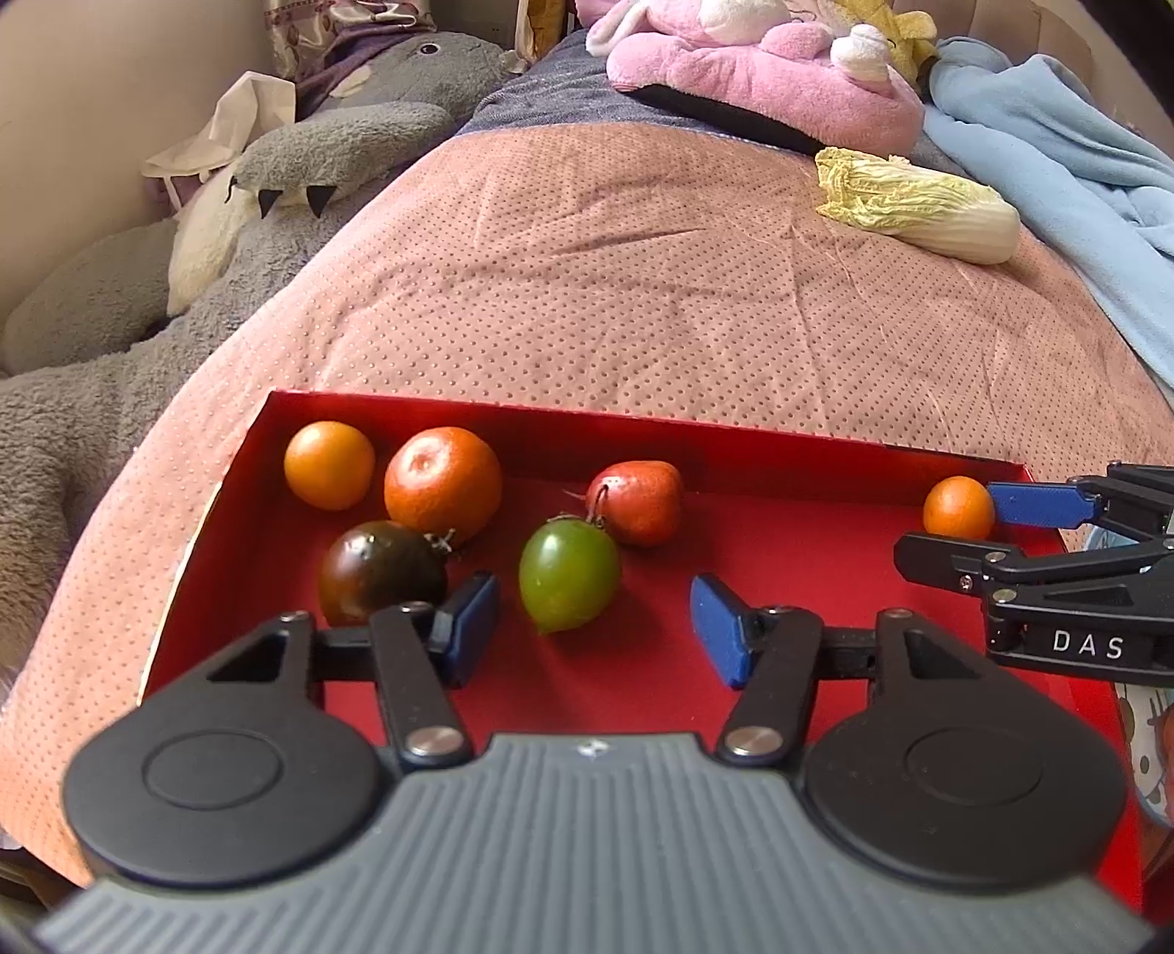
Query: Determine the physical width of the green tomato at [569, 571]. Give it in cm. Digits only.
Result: 3.0
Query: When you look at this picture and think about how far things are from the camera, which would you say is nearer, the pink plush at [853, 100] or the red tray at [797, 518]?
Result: red tray
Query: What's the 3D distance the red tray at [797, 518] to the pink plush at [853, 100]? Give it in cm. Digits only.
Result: 45.9
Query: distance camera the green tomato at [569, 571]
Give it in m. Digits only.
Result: 0.153
